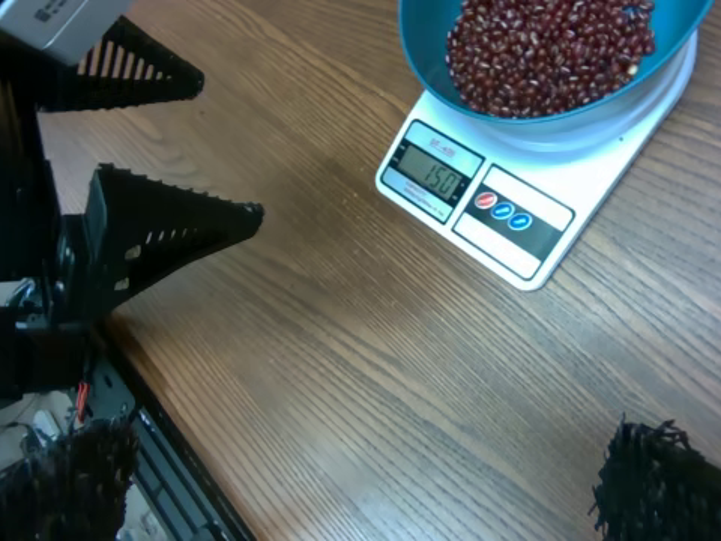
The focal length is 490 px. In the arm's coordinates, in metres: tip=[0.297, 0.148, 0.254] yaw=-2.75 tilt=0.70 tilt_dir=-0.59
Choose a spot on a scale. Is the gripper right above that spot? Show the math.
Scale: at (506, 185)
Where the gripper would land: (538, 367)
Error right in the picture ~ -0.014 m
Error up in the picture ~ 0.124 m
Picture right, in the arm's axes = (cos(yaw), sin(yaw)) = (cos(-2.75), sin(-2.75)) = (-0.924, -0.382)
Picture up, in the arm's axes = (-sin(yaw), cos(yaw)) = (0.382, -0.924)
Move = error right * picture right + error up * picture up = -0.014 * (-0.924, -0.382) + 0.124 * (0.382, -0.924) = (0.060, -0.109) m
Target = tip + move = (0.297, 0.148) + (0.060, -0.109) = (0.357, 0.039) m
Length of the move = sqrt(0.060**2 + (-0.109)**2) = 0.124 m
Lined up (within 0.02 m)? 0.124 >= 0.02, so no
